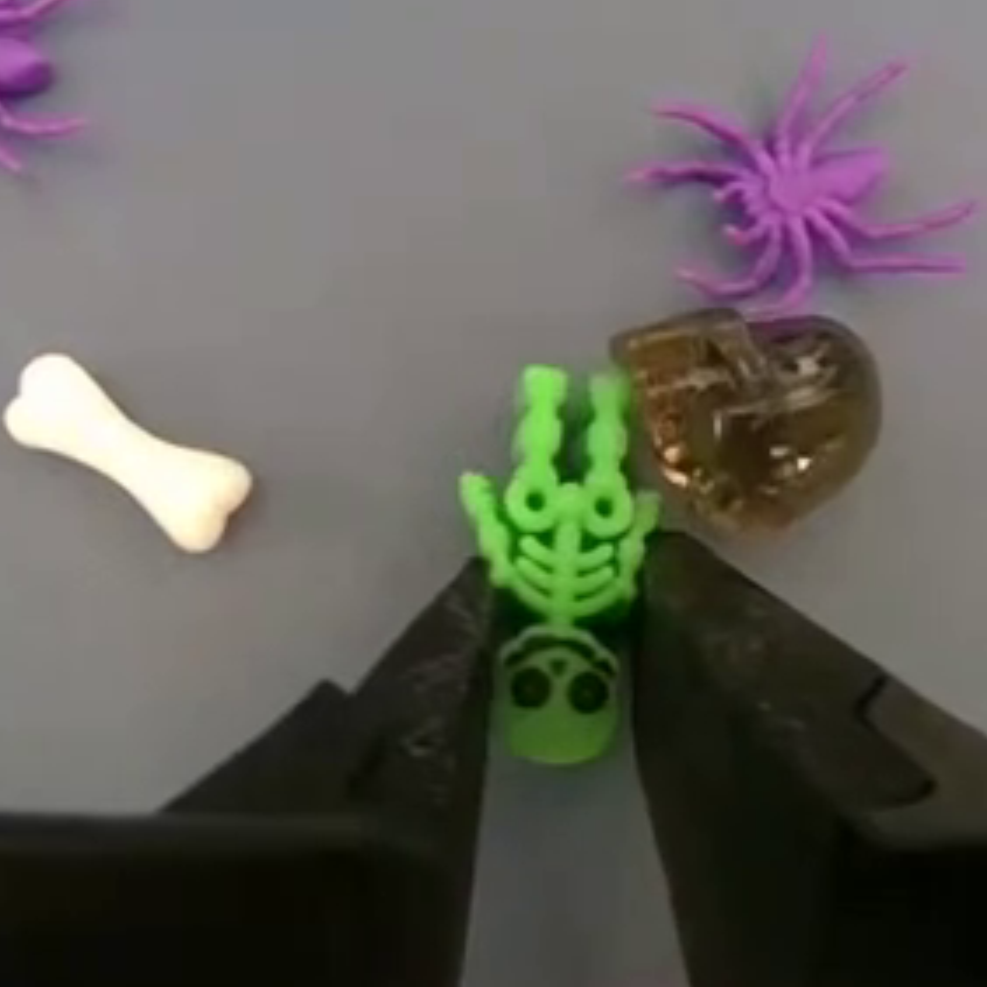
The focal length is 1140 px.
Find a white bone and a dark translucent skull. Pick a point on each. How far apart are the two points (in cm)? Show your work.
White bone: pixel (127, 449), depth ≈ 10.9 cm
Dark translucent skull: pixel (750, 414), depth ≈ 10.1 cm
Offset across the image ≈ 5.7 cm
Depth offset = 10.9 - 10.1 = 0.8 cm
Distance = √(offset across the image² + depth offset²) = √(5.7² + 0.8²) = 5.8 cm
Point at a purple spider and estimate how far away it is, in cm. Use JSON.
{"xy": [796, 176], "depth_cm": 11.4}
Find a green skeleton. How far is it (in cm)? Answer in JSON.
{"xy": [561, 582], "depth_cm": 9.7}
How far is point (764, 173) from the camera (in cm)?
11.4
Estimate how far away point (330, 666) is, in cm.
10.7
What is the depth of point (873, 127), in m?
0.12
